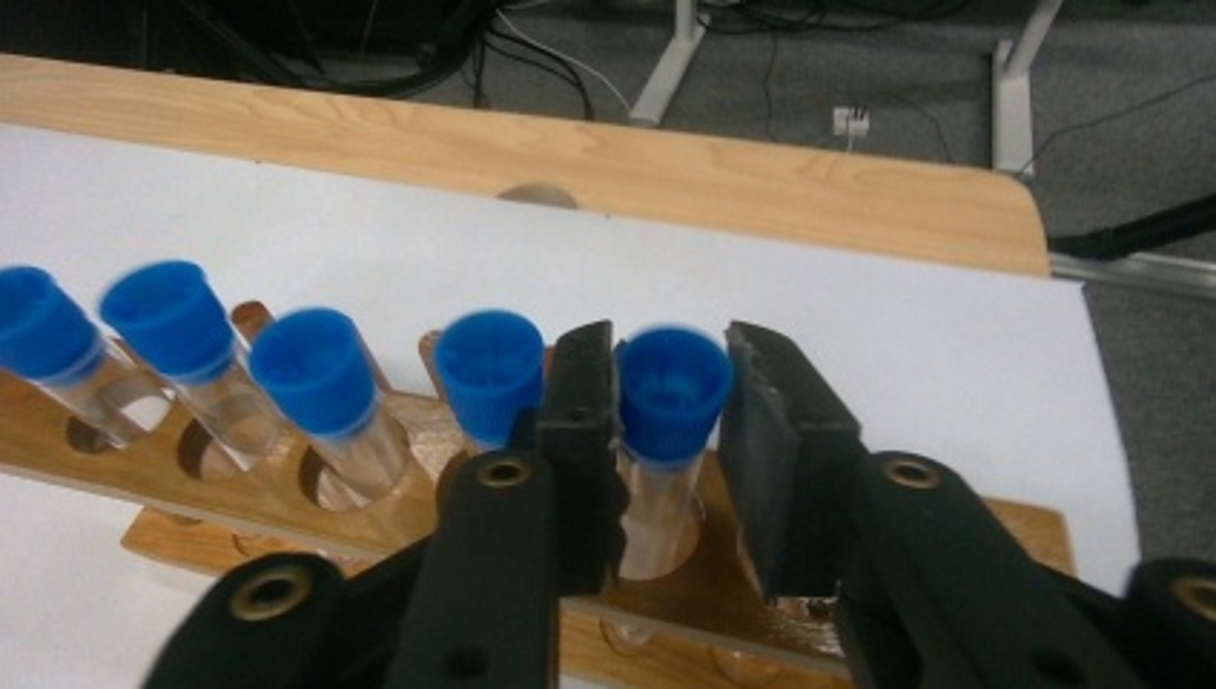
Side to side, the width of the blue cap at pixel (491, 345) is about 0.013 metres.
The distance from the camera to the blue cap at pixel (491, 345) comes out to 0.082 metres.
